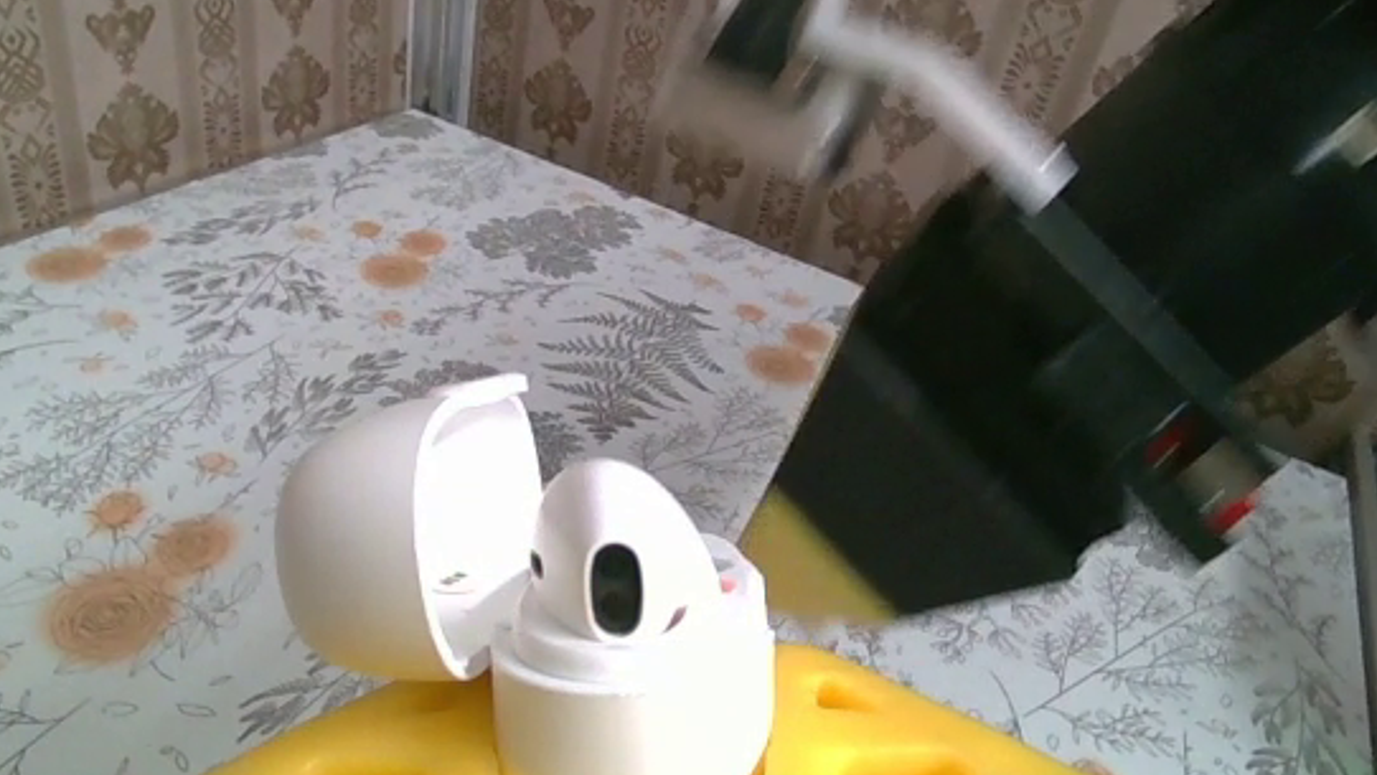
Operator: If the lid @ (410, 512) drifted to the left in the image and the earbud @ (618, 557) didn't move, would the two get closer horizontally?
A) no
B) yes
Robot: A
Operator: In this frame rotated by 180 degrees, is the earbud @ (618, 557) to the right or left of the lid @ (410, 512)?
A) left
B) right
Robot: A
